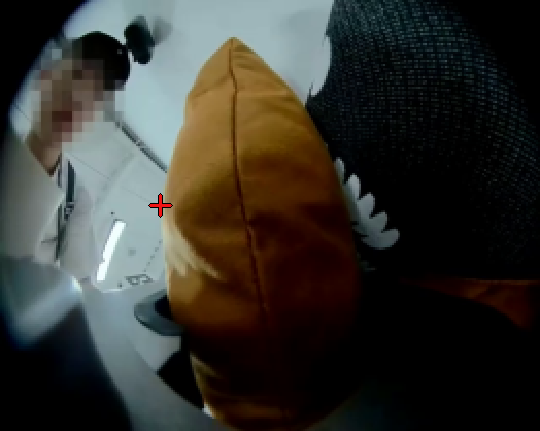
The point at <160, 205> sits 2.27 metres from the camera.
